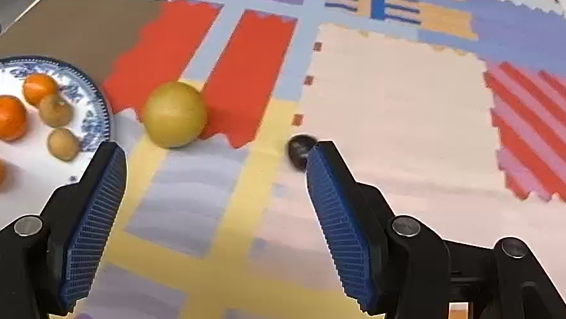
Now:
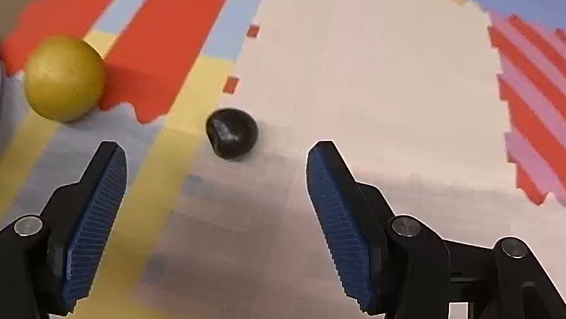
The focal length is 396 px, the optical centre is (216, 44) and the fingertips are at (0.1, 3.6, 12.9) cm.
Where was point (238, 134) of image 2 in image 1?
[311, 152]
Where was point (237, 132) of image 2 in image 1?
[308, 151]
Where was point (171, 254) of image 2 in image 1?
[269, 237]
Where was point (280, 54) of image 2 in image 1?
[332, 97]
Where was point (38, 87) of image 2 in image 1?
[160, 121]
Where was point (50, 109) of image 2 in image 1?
[167, 138]
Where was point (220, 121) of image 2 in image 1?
[298, 143]
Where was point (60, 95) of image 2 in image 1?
[178, 127]
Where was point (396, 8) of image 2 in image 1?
[413, 60]
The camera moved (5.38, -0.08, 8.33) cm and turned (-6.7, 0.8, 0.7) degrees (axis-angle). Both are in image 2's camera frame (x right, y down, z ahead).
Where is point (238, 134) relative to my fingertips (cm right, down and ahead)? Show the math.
Same point in image 1: (311, 152)
Lens distortion: too large to triangulate
Estimated depth ≈ 19.3 cm
Right of the camera = (x - centre x) × depth / focal length = (238 - 216) × 19.3 / 396 = 1.1 cm
Down from the camera = (y - centre y) × depth / focal length = (134 - 44) × 19.3 / 396 = 4.4 cm
Offset = (right, down, depth) - fingertips = (1.1, 4.4, 19.3) - (0.1, 3.6, 12.9) = (1.0, 0.8, 6.4) cm
If I closed now, would that point be between the fingertips? no
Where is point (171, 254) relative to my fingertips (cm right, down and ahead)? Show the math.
Same point in image 1: (269, 237)
Lens distortion: too large to triangulate
Estimated depth ≈ 17.0 cm
Right of the camera ≈ -2.2 cm
Down from the camera ≈ 10.1 cm
Offset = (right, down, depth) - fingertips = (-2.2, 10.1, 17.0) - (0.1, 3.6, 12.9) = (-2.3, 6.5, 4.1) cm
If I closed now, would that point be between the fingertips? no
